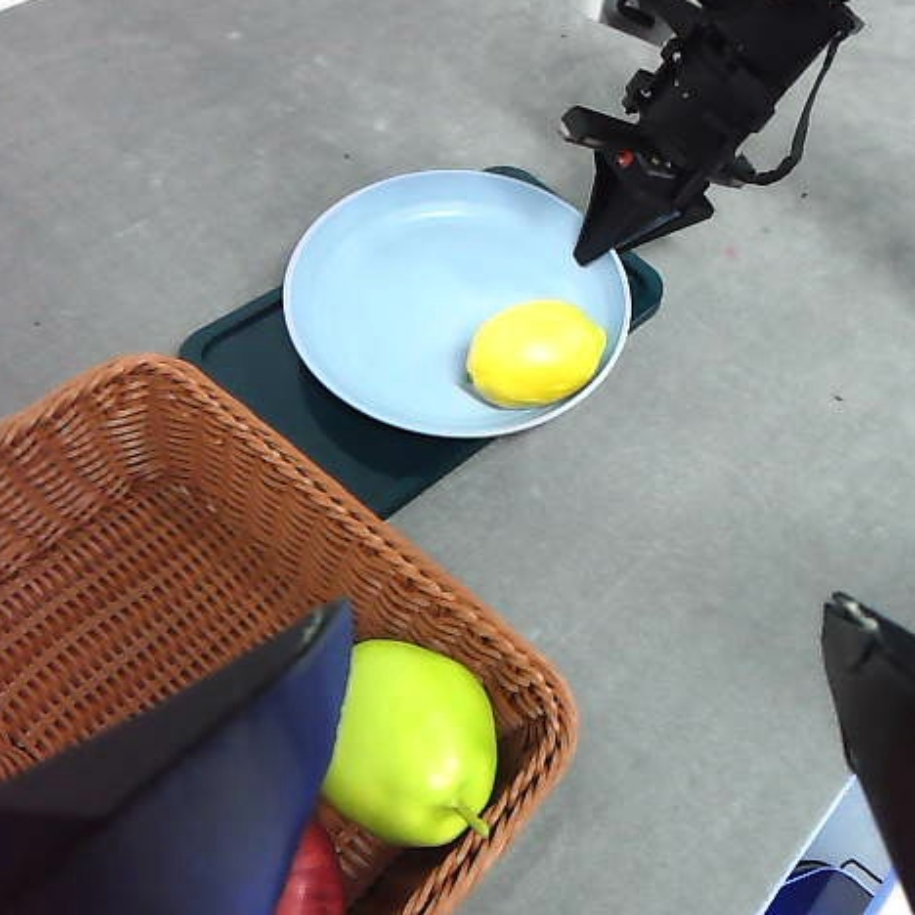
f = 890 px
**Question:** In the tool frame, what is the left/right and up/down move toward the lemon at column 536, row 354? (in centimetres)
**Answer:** left 3.0 cm / down 5.1 cm

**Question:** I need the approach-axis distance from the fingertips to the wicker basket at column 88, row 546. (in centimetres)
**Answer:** 27.8 cm

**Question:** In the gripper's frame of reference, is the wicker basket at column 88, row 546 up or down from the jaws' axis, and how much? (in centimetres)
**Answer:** down 12.7 cm

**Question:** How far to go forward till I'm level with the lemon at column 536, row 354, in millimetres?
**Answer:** 358 mm

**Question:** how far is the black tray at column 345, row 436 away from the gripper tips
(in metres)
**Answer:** 0.390 m

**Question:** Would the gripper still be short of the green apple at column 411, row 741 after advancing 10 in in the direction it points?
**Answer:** no

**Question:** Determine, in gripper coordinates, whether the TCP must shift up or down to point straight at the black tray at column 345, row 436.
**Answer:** down

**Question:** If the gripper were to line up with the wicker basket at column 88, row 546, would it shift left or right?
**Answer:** left

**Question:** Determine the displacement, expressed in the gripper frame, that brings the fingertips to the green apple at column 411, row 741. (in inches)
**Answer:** left 2.6 in / down 5.8 in / forward 6.2 in

